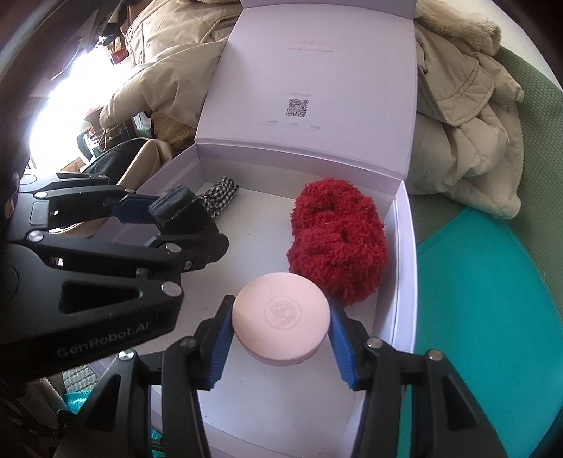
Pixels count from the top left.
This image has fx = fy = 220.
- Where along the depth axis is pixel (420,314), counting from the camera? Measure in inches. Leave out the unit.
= 5.8
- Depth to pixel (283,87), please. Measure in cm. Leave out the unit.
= 17.4
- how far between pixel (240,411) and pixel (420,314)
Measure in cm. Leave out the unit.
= 15.6
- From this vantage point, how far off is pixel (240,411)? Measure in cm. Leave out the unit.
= 10.4
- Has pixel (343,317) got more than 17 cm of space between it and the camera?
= No
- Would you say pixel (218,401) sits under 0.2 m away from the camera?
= Yes
